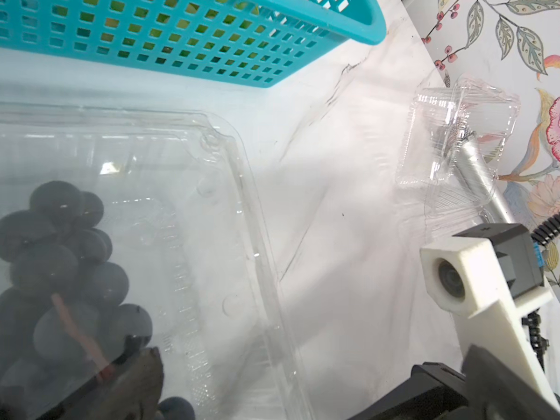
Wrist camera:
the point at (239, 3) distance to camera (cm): 17
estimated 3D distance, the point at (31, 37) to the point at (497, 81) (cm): 66
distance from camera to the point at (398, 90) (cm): 43
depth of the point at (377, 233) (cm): 29
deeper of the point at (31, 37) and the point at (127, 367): point at (31, 37)
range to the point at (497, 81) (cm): 53
